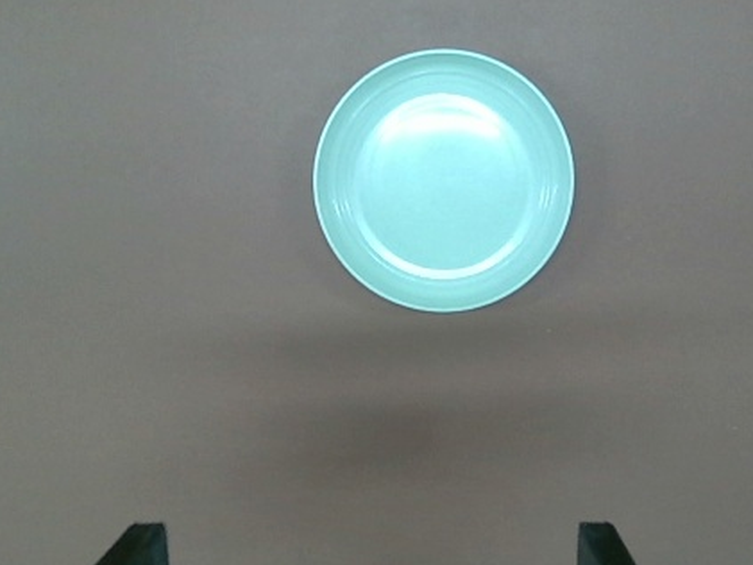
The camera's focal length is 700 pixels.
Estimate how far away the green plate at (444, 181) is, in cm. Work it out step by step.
Physical span ≈ 19.7 cm
Edge pixels: (442, 50), (442, 312)
Span in pixels = 312 - 50 = 262 px
Distance from the camera = focal length · physical span / span in pixels = 700 · 19.7 / 262 = 52.6 cm
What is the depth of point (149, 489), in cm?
59.0
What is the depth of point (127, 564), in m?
0.13
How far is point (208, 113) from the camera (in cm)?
54.4
